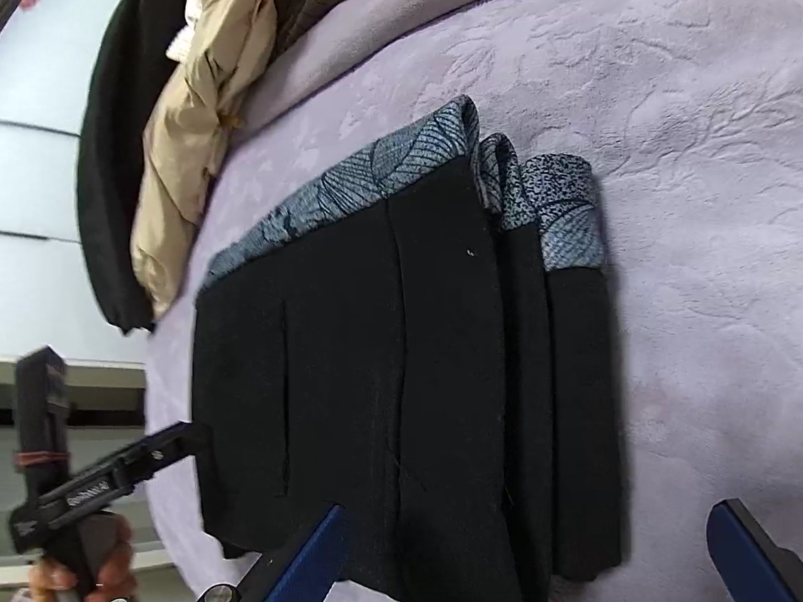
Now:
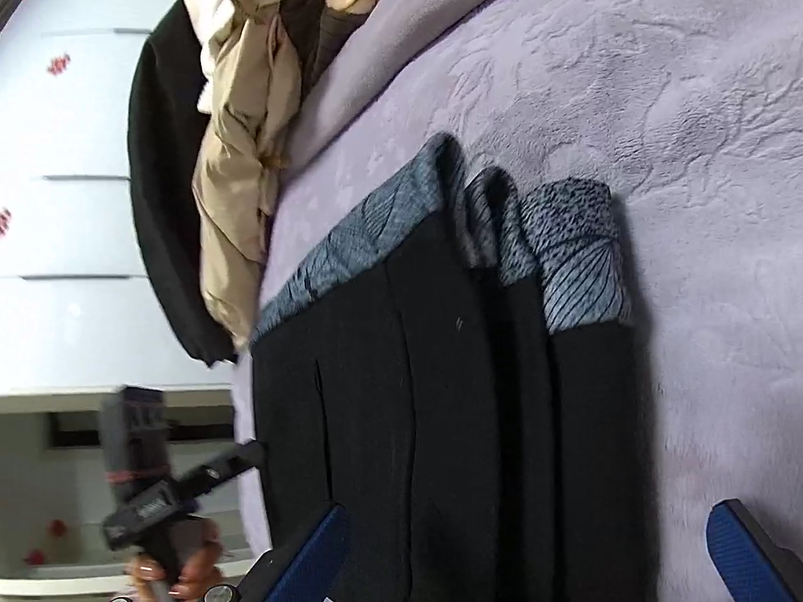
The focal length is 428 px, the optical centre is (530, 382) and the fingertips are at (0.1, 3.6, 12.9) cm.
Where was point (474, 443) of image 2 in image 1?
[477, 362]
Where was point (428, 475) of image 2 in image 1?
[421, 399]
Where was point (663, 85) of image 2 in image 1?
[648, 93]
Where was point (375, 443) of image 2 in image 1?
[354, 376]
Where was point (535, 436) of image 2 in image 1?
[532, 357]
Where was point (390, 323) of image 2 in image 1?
[387, 256]
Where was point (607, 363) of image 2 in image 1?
[591, 302]
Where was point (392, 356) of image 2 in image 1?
[385, 288]
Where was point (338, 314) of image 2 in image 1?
[318, 253]
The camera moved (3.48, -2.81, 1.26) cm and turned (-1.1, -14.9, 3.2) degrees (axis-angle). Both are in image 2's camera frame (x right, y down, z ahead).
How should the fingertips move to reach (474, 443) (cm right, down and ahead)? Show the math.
Same point in image 1: (477, 362)
Lens distortion: small
Corrected for the turn = (477, 362) rotated by (1.1, 14.9, -3.2) degrees = (588, 354)
Shift in x = 588 - 474 = 114 px
Pixels from centre = 588 - 530 = 58 px
Depth = (focal length * move right - pixels from centre * move ahead) / shift = (428 * 3.48 - 58 * 1.26) / 114 = (1489.44 - 73.08) / 114 = 1416.36 / 114 = 12.4 cm
Right of the camera = (x - centre x) * depth / focal length = (474 - 530) * 12.4 / 428 = -1.6 cm
Down from the camera = (y - centre y) * depth / focal length = (443 - 382) * 12.4 / 428 = 1.8 cm
Offset = (right, down, depth) - fingertips = (-1.6, 1.8, 12.4) - (0.1, 3.6, 12.9) = (-1.7, -1.8, -0.5) cm
Between the fingers? no
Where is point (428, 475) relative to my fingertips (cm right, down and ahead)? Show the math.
Same point in image 1: (421, 399)
Lens distortion: small
Corrected for the turn = (421, 399) rotated by (1.1, 14.9, -3.2) degrees = (535, 393)
Shift in x = 535 - 428 = 107 px
Pixels from centre = 535 - 530 = 5 px
Depth = (focal length * move right - pixels from centre * move ahead) / shift = (428 * 3.48 - 5 * 1.26) / 107 = (1489.44 - 6.3) / 107 = 1483.14 / 107 = 13.9 cm
Right of the camera ~ -3.4 cm
Down from the camera ~ 3.1 cm
Offset = (right, down, depth) - fingertips = (-3.4, 3.1, 13.9) - (0.1, 3.6, 12.9) = (-3.5, -0.5, 1.0) cm
Between the fingers? maybe
